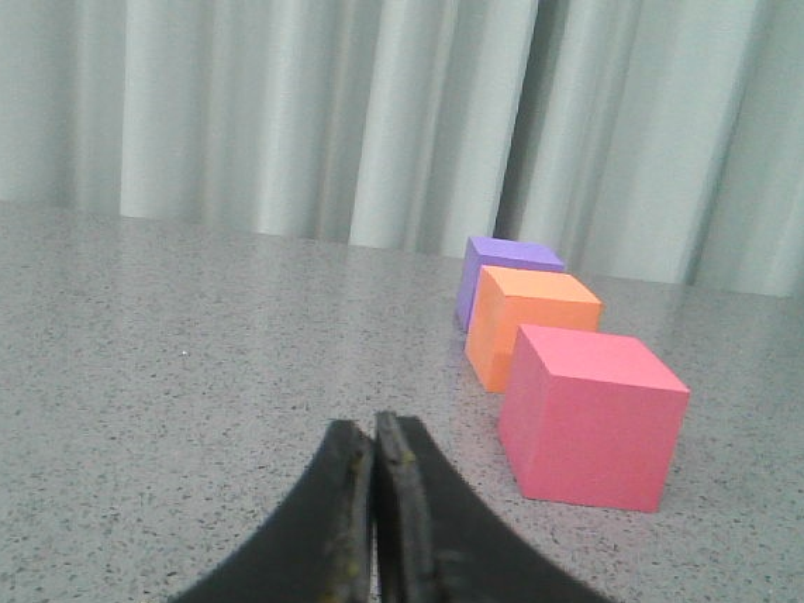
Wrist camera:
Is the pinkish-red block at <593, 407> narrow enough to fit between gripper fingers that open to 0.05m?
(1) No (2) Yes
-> 1
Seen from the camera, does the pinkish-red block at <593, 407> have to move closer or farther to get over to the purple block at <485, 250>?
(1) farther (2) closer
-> 1
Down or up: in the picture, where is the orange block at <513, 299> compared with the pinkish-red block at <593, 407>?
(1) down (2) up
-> 2
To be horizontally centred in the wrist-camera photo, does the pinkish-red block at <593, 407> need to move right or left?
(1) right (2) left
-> 2
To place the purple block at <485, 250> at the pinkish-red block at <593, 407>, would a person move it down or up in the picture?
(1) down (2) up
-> 1
